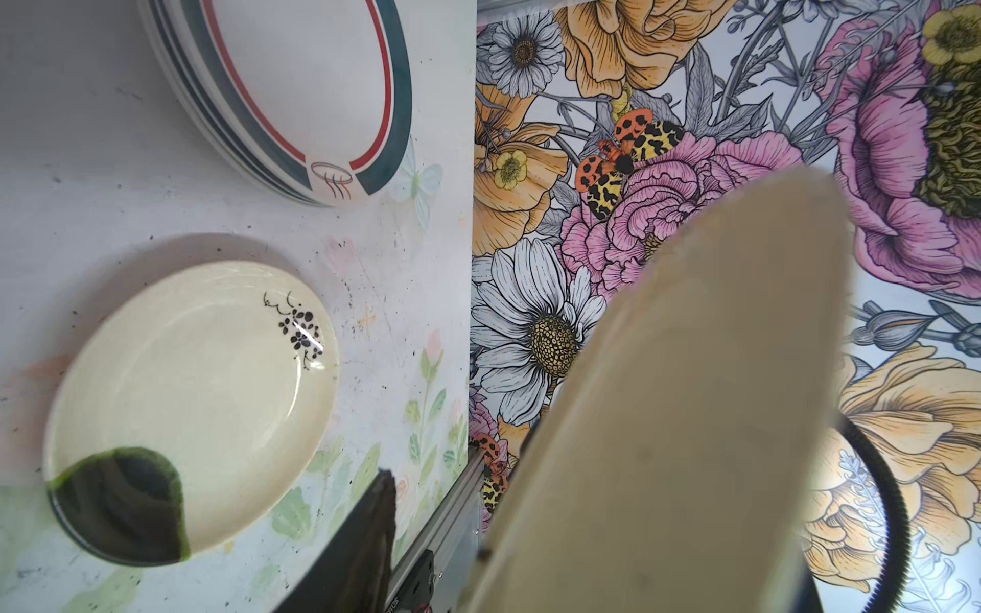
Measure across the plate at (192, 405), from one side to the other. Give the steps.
Actual span ≈ 14.0 cm
Edge pixels: (95, 333), (285, 492)
Span in the image = √((285 − 95)² + (492 − 333)²) = 248 px
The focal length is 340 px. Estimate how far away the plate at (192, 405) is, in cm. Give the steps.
Distance = focal length × actual span ÷ span in the image = 340 × 14.0 ÷ 248 = 19.2 cm
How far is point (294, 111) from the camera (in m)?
0.208
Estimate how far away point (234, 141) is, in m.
0.175
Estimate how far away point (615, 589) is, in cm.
6.3
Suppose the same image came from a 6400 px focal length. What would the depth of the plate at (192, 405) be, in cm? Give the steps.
Distance = focal length × actual span ÷ span in the image = 6400 × 14.0 ÷ 248 = 361.3 cm
